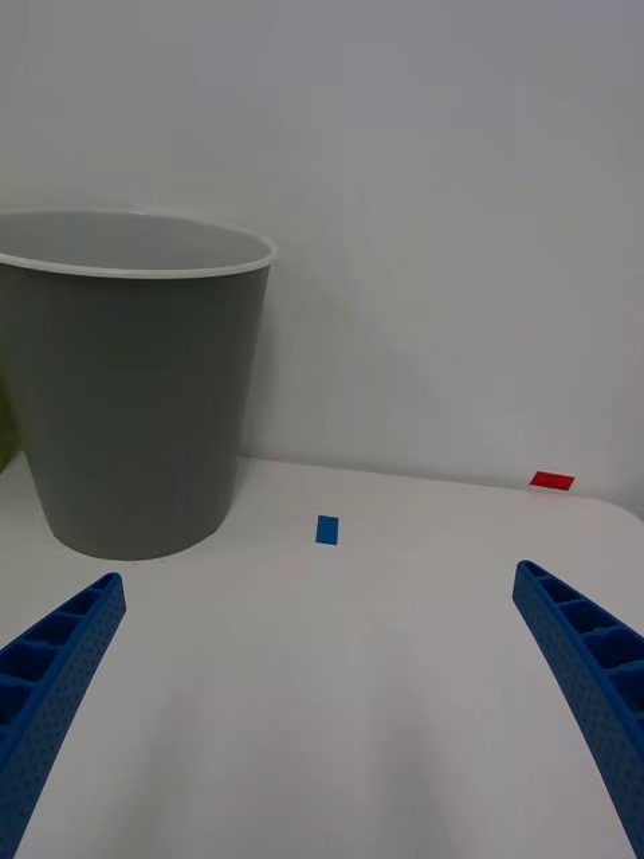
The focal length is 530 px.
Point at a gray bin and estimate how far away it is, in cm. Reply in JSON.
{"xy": [128, 373], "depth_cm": 31.9}
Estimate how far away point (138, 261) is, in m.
0.450
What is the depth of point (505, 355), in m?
0.503
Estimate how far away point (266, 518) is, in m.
0.473
